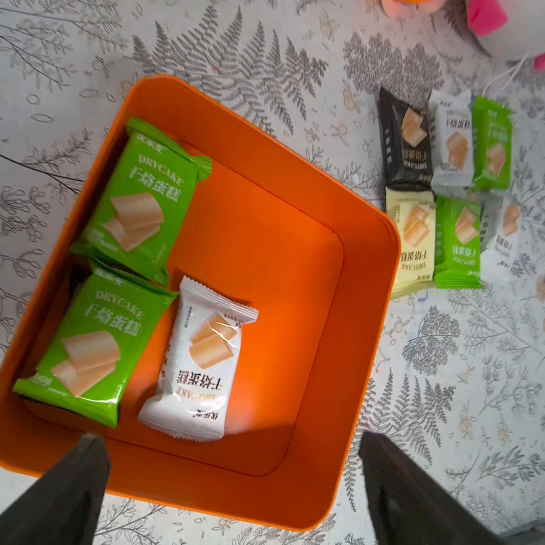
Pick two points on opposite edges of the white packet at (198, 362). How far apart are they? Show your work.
Physical size ≈ 4.6 cm
Opposite edges: (167, 352), (234, 374)
Apparent size = √((234 − 167)² + (374 − 352)²) = 71 px
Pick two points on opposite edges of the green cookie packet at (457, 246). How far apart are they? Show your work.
Physical size ≈ 7.7 cm
Opposite edges: (457, 200), (457, 288)
Apparent size = 288 − 200 = 88 px
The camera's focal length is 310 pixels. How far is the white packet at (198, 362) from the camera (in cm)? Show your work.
Depth = focal length × physical size ÷ apparent size = 310 × 4.6 ÷ 71 = 20.1 cm
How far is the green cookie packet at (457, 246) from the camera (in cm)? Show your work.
Depth = focal length × physical size ÷ apparent size = 310 × 7.7 ÷ 88 = 27.1 cm
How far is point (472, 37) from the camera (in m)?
0.322
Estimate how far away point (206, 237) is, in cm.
21.5
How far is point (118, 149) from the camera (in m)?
0.169
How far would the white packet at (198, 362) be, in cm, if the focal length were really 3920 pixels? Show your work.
Depth = focal length × physical size ÷ apparent size = 3920 × 4.6 ÷ 71 = 254.0 cm
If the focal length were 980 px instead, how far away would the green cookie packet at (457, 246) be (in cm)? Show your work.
Depth = focal length × physical size ÷ apparent size = 980 × 7.7 ÷ 88 = 85.8 cm
